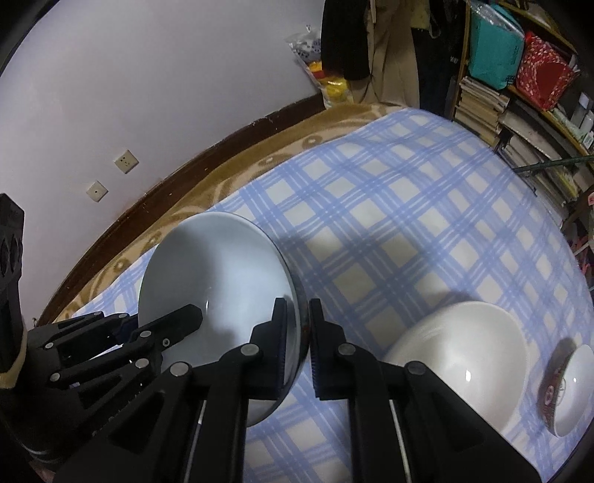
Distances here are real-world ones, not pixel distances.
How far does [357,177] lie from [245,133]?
2.927 feet

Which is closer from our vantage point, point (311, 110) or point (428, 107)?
point (428, 107)

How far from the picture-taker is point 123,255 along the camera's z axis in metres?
0.298

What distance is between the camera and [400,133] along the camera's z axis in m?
0.295

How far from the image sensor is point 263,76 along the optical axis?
2.555ft

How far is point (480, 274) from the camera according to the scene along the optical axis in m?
0.179

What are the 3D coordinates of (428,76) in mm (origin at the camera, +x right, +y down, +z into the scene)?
(511, -655, 588)

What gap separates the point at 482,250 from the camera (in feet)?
0.619

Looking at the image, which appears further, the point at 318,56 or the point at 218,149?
the point at 218,149

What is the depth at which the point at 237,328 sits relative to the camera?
5.62 inches

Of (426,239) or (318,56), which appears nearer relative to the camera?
(426,239)

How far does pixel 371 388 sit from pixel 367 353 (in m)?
0.018

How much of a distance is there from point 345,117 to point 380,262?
0.960 feet

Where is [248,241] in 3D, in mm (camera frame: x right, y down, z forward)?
(-27, -3, 128)

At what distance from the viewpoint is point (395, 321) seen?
179 millimetres

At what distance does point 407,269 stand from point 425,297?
0.105 feet

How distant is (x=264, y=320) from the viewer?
139mm

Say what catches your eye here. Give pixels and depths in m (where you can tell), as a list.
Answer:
- checked cloth (408, 208): 0.225 m
- larger white bowl (457, 357): 0.143 m
- small patterned bowl (572, 390)
